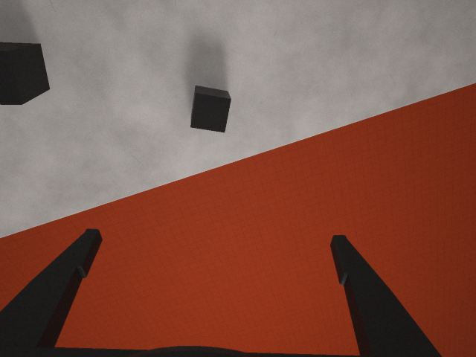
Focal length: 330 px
Side offset from my fingertips to the block @ 21,73?
(A) 158 millimetres right (B) 158 millimetres left
B

For this frame, decide whether the end effector is aligned with the block @ 210,108 to within 17 millimetres.
(A) No (B) Yes
A

From this vantage point, how far off is the block @ 210,108?
(A) 166 millimetres (B) 293 millimetres
B

Would the block @ 21,73 remain out ahead of the end effector after it moves 320 millimetres forward?
(A) No (B) Yes
A

remaining TCP advance to the point at 30,207?
(A) 148 millimetres (B) 95 millimetres
A

